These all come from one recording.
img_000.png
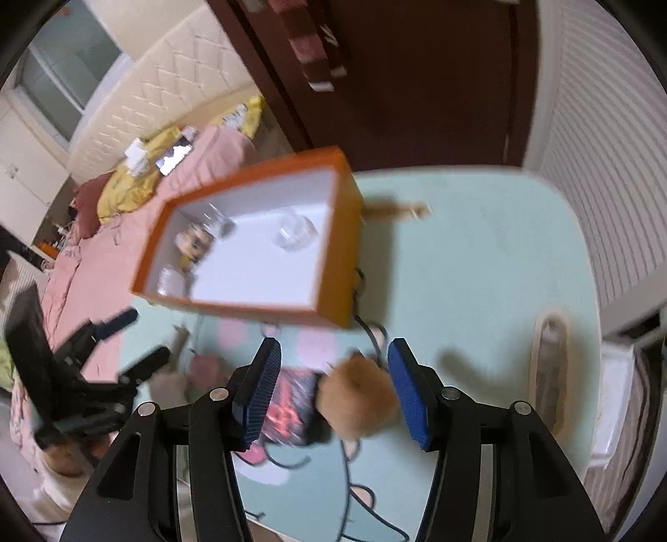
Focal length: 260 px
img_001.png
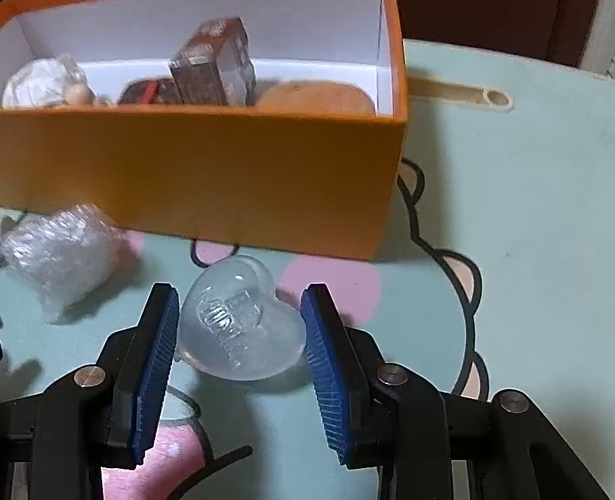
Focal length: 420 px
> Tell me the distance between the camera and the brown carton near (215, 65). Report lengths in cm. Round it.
14
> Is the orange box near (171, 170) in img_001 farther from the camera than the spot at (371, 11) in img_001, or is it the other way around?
spot at (371, 11) in img_001
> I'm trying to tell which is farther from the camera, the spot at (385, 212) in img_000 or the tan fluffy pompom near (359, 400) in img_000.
spot at (385, 212) in img_000
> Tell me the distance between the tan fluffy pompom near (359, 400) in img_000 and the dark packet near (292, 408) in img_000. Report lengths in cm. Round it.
5
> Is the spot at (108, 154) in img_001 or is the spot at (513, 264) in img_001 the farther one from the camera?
spot at (513, 264) in img_001
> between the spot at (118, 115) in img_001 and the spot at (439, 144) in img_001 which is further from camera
spot at (439, 144) in img_001
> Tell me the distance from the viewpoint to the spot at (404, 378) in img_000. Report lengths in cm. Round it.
9
